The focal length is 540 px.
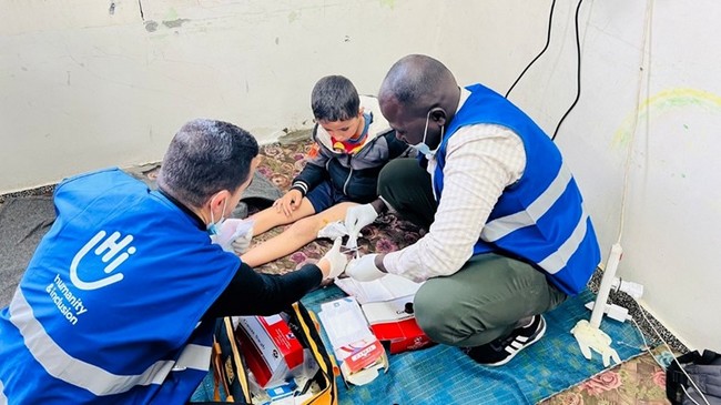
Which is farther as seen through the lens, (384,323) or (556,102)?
(556,102)

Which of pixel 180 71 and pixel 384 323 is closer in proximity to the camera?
pixel 384 323

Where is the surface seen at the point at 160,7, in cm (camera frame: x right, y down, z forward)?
(-76, -74, 204)

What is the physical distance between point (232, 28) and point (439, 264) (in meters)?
1.41

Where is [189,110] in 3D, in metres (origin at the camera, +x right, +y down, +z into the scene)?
(-0.74, -0.40, 2.32)

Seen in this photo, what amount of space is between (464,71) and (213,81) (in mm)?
1118

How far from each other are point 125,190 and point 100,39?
1.21 metres

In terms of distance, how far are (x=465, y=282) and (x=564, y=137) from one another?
0.85m

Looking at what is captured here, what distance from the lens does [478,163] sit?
126 centimetres

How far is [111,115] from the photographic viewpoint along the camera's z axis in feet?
7.15

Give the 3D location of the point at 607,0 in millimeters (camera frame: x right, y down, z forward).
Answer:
(776, -635, 1693)

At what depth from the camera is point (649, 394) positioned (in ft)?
5.04

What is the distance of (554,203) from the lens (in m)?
1.42

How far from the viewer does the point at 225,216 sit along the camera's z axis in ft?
4.01

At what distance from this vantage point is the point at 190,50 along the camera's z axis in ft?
7.13

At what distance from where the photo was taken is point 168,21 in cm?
208

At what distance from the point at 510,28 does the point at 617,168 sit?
0.72 metres

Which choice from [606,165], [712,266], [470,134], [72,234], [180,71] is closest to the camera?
[72,234]

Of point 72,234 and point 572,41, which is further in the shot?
point 572,41

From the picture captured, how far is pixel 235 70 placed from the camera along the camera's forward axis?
2.30 metres

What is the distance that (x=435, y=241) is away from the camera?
134 cm

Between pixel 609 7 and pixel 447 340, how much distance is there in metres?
1.15

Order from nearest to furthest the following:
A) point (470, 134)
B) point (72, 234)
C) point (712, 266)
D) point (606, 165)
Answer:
point (72, 234) < point (470, 134) < point (712, 266) < point (606, 165)
